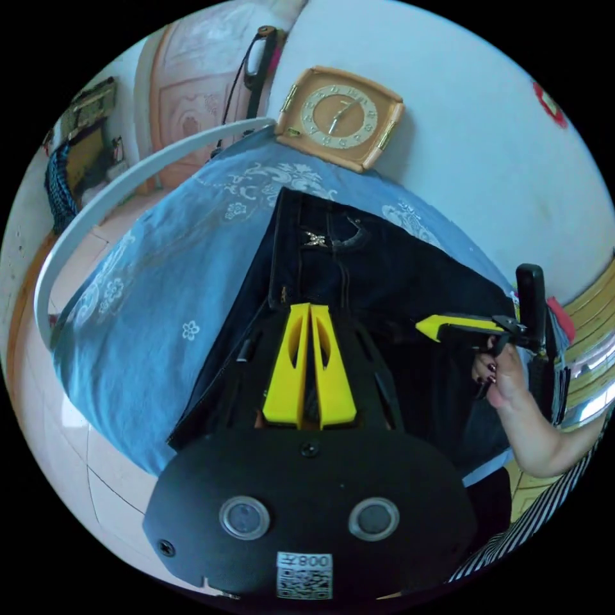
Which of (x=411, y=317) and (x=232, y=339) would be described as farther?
(x=411, y=317)

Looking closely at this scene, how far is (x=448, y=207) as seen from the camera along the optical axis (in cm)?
65.6

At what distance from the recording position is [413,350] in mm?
280

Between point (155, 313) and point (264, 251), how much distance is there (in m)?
0.196

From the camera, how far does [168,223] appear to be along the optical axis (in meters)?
0.264

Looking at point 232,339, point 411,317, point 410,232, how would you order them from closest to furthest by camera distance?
point 232,339 → point 411,317 → point 410,232

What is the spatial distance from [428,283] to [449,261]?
0.197 metres

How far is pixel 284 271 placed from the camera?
0.859 ft

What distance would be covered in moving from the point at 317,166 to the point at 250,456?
0.725 metres

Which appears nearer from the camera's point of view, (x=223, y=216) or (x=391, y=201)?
(x=223, y=216)

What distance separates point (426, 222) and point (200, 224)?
0.750 m

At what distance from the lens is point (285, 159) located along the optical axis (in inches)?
18.67

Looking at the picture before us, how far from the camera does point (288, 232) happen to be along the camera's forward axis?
0.297m

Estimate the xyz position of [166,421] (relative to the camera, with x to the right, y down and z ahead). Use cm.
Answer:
(-17.7, 13.3, 15.5)

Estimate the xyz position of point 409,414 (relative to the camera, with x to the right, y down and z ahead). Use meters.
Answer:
(0.162, 0.165, 0.240)

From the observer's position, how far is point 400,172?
2.039 feet

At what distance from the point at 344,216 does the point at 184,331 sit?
0.391 metres

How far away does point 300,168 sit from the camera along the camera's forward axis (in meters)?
0.467

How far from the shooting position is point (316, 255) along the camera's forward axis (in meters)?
0.292

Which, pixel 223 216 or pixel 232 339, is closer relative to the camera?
pixel 232 339

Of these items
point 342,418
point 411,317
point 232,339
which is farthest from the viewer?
point 411,317

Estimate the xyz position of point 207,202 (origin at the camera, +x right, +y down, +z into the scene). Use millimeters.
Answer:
(-222, -242, 313)

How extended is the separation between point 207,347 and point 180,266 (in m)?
0.146
